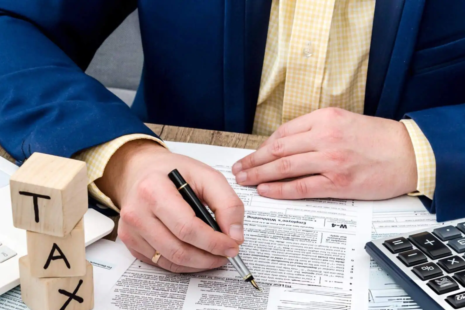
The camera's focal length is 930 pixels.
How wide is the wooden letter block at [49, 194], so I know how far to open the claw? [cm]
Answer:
5.4
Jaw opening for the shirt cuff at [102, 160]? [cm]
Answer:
5.9
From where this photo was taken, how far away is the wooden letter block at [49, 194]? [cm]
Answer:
61.2
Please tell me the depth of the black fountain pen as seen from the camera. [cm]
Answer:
71.7
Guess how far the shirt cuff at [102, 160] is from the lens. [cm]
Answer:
81.2
